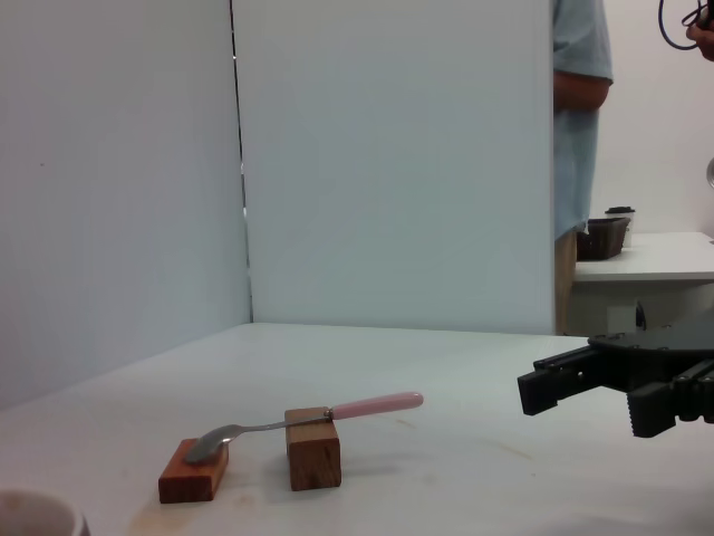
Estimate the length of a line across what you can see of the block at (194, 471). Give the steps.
Real size ≈ 3.6 cm
Endpoints: (163, 471), (223, 471)
Size in the image = 223 − 163 = 60 px
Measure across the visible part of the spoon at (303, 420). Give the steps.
Real size ≈ 14.4 cm
Endpoints: (188, 450), (414, 392)
Size in the image = √((414 − 188)² + (450 − 392)²) = 233 px
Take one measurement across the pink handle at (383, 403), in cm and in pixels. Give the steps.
Real size ≈ 5.8 cm
Endpoints: (331, 412), (422, 398)
Size in the image = √((422 − 331)² + (412 − 398)²) = 92 px
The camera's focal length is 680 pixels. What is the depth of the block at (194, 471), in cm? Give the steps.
Distance from the camera = focal length × real size / size in the image = 680 × 3.6 / 60 = 40.8 cm
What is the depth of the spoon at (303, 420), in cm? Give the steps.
Distance from the camera = focal length × real size / size in the image = 680 × 14.4 / 233 = 42.0 cm
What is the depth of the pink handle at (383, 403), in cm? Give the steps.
Distance from the camera = focal length × real size / size in the image = 680 × 5.8 / 92 = 42.9 cm
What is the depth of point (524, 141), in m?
0.74
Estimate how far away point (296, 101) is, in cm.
86.3
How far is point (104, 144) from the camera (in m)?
0.69
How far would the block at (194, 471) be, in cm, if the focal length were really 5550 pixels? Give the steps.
Distance from the camera = focal length × real size / size in the image = 5550 × 3.6 / 60 = 333.0 cm
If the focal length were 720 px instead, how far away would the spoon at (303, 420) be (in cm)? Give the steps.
Distance from the camera = focal length × real size / size in the image = 720 × 14.4 / 233 = 44.5 cm
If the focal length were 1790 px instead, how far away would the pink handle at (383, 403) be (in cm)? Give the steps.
Distance from the camera = focal length × real size / size in the image = 1790 × 5.8 / 92 = 112.8 cm
